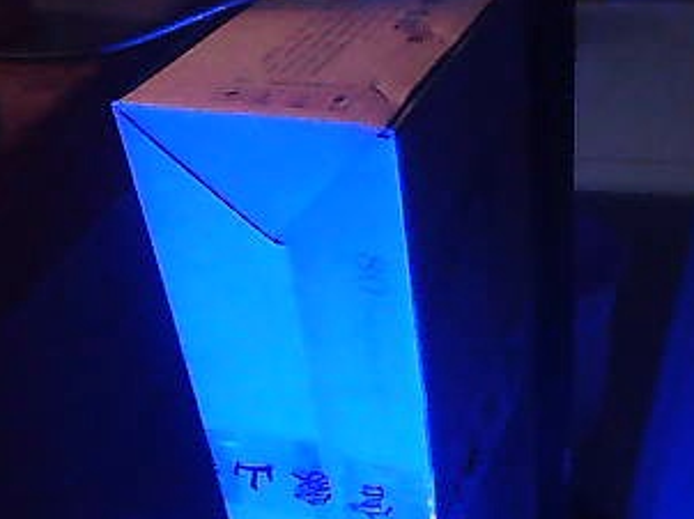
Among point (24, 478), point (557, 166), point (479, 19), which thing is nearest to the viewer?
point (479, 19)

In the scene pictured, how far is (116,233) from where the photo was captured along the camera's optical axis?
599mm

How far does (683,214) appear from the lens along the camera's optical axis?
6.150 feet

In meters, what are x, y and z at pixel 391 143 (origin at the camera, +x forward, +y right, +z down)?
(0.369, 0.016, -0.040)

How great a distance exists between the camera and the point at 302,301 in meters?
0.427

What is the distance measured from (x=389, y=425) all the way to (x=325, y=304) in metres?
0.063

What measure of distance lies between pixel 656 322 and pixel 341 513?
1.220 meters

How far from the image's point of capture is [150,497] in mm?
690

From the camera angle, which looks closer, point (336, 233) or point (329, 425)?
point (336, 233)

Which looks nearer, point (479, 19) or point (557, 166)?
point (479, 19)

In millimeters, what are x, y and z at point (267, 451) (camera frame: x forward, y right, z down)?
(484, -37, 88)

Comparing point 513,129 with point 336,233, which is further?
point 513,129

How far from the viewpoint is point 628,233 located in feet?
6.052

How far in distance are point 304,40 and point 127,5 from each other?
0.187 metres

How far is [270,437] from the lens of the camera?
0.478 meters

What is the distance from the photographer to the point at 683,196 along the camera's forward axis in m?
1.933

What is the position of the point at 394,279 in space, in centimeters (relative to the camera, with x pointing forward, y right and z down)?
(40.1, 1.8, 0.7)

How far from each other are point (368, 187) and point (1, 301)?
173 mm

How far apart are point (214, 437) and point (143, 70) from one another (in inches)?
7.48

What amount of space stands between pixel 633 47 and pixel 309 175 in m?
2.363

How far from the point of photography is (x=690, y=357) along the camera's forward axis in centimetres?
151.6

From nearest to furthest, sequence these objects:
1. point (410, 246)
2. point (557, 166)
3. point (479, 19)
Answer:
point (410, 246) < point (479, 19) < point (557, 166)

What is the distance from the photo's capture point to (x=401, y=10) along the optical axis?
0.466 m
